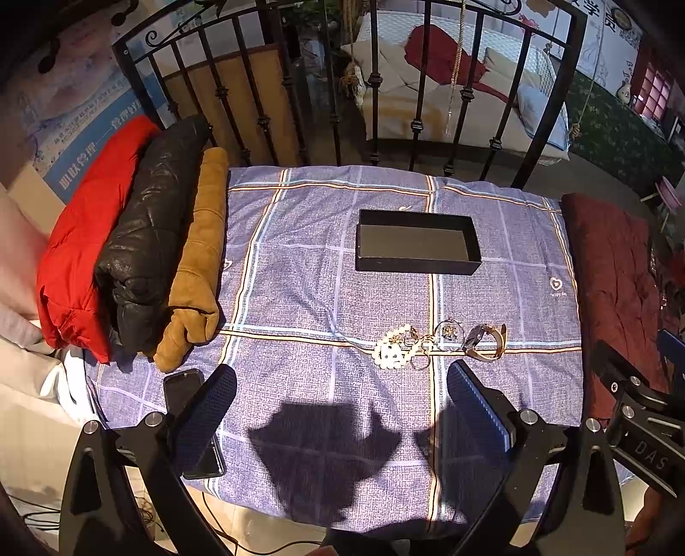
Q1. Is it the surface at (468, 343) or the empty black box seen at (417, 241) that's closer to the camera?
[1] the empty black box seen at (417, 241)
[2] the surface at (468, 343)
A1. 2

Q2. Of the surface at (302, 484) and the surface at (465, 285), which sits deeper in the scene?
[1] the surface at (465, 285)
[2] the surface at (302, 484)
A2. 1

Q3. Could you estimate how far the checked bedspread seen at (299, 299) is from the camera?
[1] 39.3 cm
[2] 23.9 cm
[3] 64.7 cm
A3. 1

Q4. Distance of the phone seen at (184, 385) from the lens?
[1] 33.0 cm
[2] 65.9 cm
[3] 23.3 cm
[4] 46.6 cm
A4. 1

Q5. closer to camera: the surface at (541, 253) or the surface at (221, 386)?
[1] the surface at (221, 386)
[2] the surface at (541, 253)
A5. 1

Q6. In terms of distance from the camera, does the surface at (255, 453) exceed the surface at (343, 288)?
[1] No
[2] Yes
A6. 1

